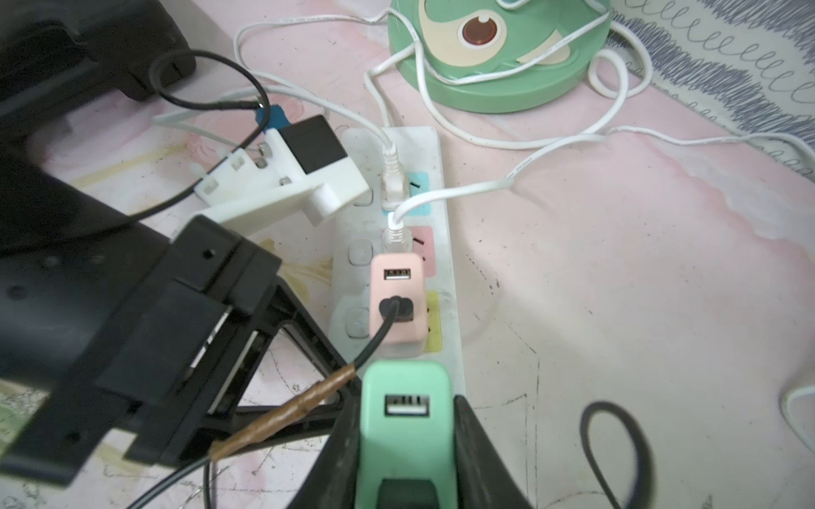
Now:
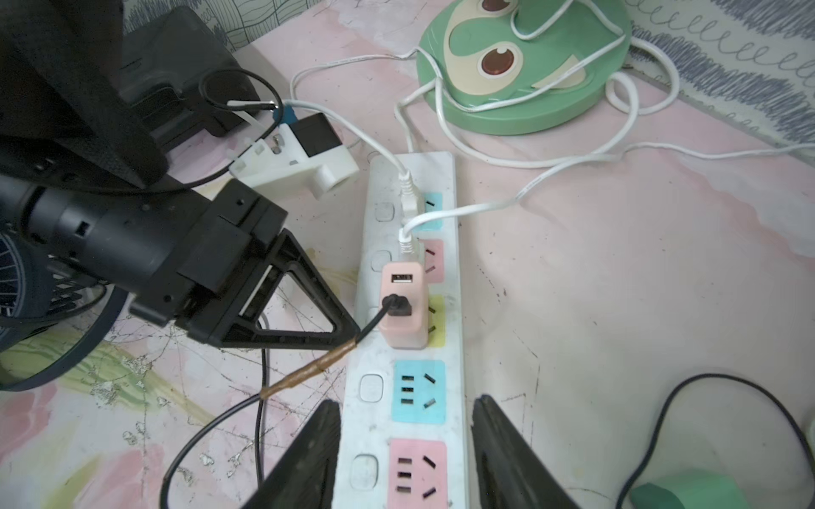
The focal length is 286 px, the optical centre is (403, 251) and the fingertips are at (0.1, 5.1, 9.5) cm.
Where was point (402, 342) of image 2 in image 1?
[400, 351]
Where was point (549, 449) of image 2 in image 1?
[554, 452]
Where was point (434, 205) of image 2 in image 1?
[420, 187]
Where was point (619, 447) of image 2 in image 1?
[623, 442]
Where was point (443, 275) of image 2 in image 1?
[435, 268]
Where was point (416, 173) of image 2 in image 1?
[399, 149]
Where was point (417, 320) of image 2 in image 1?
[421, 325]
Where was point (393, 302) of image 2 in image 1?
[397, 308]
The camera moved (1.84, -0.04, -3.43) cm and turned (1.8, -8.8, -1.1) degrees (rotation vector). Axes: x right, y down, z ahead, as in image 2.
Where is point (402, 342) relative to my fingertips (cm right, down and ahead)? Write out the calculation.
In image 1: (400, 351)
Lens distortion: small
Corrected for the turn = (400, 351) rotated by (-1.8, 8.8, 1.1) degrees = (442, 363)
Parallax in x = 442 - 402 = 40 px
Pixels from centre = 442 - 403 = 39 px
Depth = (focal length · move right - pixels from centre · move ahead) / parallax = (286 · 1.84 - 39 · (-3.43)) / 40 = (526.24 - (-133.77)) / 40 = 660.01 / 40 = 16.5 cm
Right of the camera ≈ 0.0 cm
Down from the camera ≈ 4.9 cm
From the fingertips = (right, down, depth) - fingertips = (0.0, 4.9, 16.5) - (0.1, 5.1, 9.5) = (-0.1, -0.2, 7.0) cm
Would the fingertips close on that exact spot? no
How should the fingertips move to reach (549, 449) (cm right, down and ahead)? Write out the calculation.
In image 1: (554, 452)
Lens distortion: small
Corrected for the turn = (554, 452) rotated by (-1.8, 8.8, 1.1) degrees = (616, 491)
Parallax in x = 616 - 549 = 67 px
Pixels from centre = 616 - 403 = 213 px
Depth = (focal length · move right - pixels from centre · move ahead) / parallax = (286 · 1.84 - 213 · (-3.43)) / 67 = (526.24 - (-730.59)) / 67 = 1256.83 / 67 = 18.8 cm
Right of the camera ≈ 9.7 cm
Down from the camera ≈ 12.2 cm
From the fingertips = (right, down, depth) - fingertips = (9.7, 12.2, 18.8) - (0.1, 5.1, 9.5) = (9.6, 7.1, 9.3) cm
Would the fingertips close on that exact spot? no
